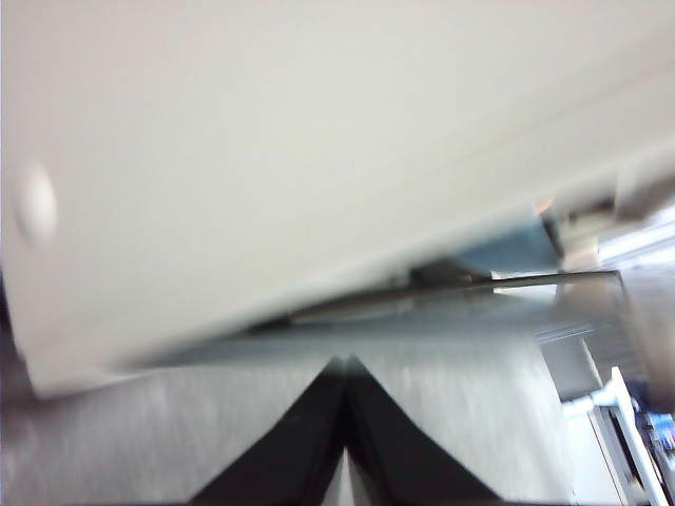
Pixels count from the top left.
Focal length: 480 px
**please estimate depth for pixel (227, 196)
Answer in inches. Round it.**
About 5 inches from the camera.

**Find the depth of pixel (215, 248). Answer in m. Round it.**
It's 0.13 metres away.

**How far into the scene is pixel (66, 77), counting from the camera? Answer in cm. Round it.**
It's about 15 centimetres away.

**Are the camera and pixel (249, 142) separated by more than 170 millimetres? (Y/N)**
N.

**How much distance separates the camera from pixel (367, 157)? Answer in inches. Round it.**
5 inches from the camera.

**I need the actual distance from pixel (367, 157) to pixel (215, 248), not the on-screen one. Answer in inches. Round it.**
Looks like 2 inches.

